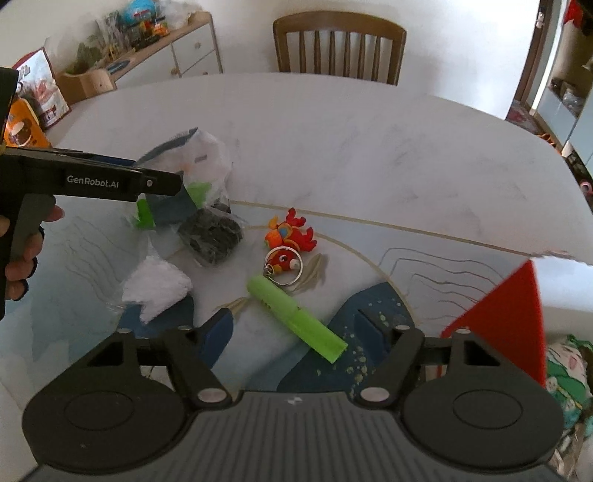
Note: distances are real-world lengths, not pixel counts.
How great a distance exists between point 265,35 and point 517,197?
1074 millimetres

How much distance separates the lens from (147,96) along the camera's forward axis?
42.8 cm

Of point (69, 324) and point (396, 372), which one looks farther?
point (69, 324)

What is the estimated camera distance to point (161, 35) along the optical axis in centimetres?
68.5

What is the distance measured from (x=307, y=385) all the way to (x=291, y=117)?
30.5cm

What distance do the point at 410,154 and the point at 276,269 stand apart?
20.3 cm

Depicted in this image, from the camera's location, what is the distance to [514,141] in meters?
0.30

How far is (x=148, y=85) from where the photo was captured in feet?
1.53

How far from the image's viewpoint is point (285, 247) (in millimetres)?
210

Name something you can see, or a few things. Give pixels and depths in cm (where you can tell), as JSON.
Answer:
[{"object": "doll", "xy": [567, 375]}, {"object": "orange fish keychain", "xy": [289, 237], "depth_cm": 21.5}, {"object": "sideboard", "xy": [155, 48], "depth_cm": 61.3}, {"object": "patterned mat", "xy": [346, 318], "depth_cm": 19.1}, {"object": "green tube", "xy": [292, 311], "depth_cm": 18.1}, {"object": "white wad", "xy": [155, 285], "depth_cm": 18.2}]

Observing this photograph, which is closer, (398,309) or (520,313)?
(520,313)

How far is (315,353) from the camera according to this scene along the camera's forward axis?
7.05 inches

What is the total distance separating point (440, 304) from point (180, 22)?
118.5 cm

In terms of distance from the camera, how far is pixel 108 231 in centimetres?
25.1

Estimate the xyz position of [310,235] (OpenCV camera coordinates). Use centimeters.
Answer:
(1.3, -0.9, 21.7)

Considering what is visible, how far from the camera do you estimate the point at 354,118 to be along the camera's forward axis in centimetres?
32.2

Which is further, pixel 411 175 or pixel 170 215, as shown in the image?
pixel 411 175

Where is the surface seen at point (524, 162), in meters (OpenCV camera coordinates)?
(0.324, -0.119, 0.276)
